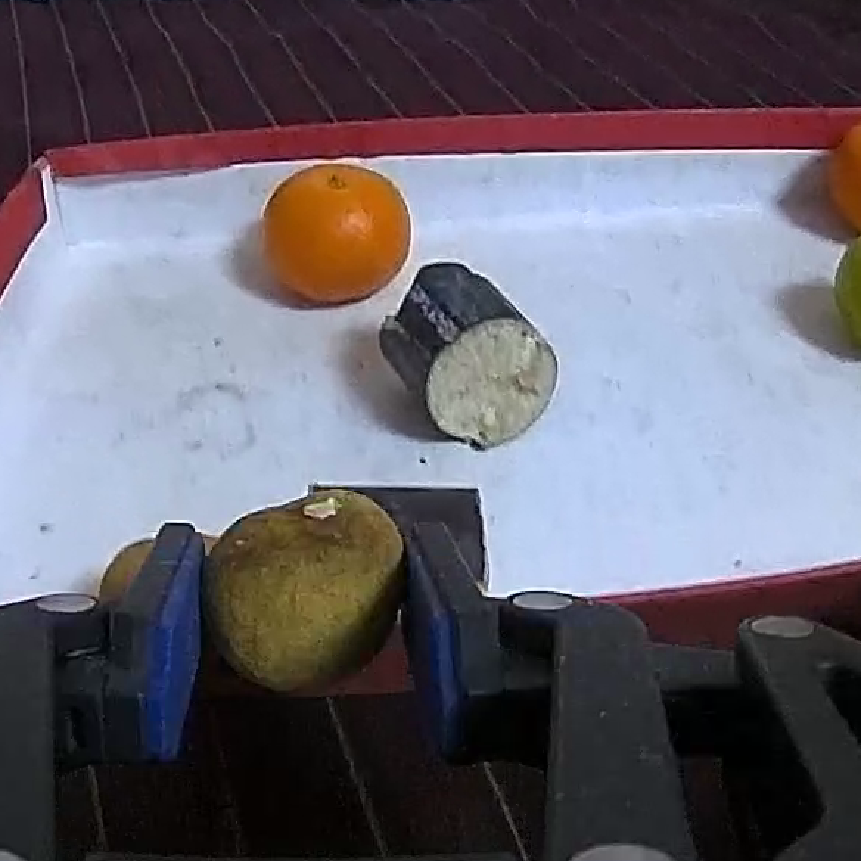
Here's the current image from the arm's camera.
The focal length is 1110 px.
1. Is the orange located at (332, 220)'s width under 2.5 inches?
Yes.
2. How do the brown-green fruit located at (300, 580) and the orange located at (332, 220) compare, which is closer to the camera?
The closer one is the brown-green fruit.
